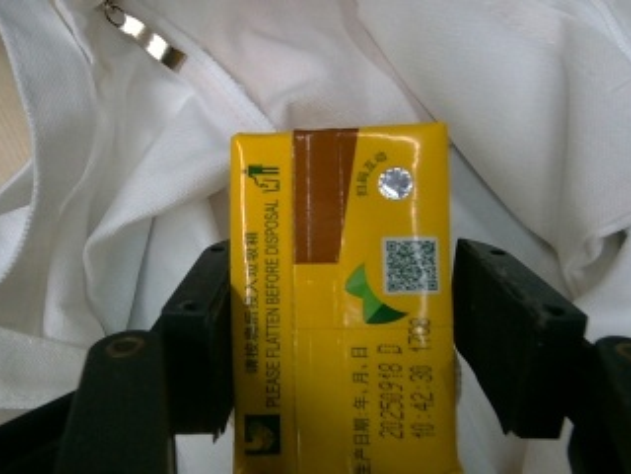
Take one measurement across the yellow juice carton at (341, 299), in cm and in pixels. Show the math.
Actual span ~ 3.5 cm
Opposite edges: (232, 302), (451, 298)
Span in the image = sqrt((451 - 232)**2 + (302 - 298)**2) = 219 px
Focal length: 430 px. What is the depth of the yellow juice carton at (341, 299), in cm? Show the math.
Distance = focal length * actual span / span in the image = 430 * 3.5 / 219 = 6.9 cm
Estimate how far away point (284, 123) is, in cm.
15.5
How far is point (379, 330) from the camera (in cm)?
7.4
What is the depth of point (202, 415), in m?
0.068
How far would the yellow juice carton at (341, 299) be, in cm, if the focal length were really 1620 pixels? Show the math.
Distance = focal length * actual span / span in the image = 1620 * 3.5 / 219 = 25.9 cm
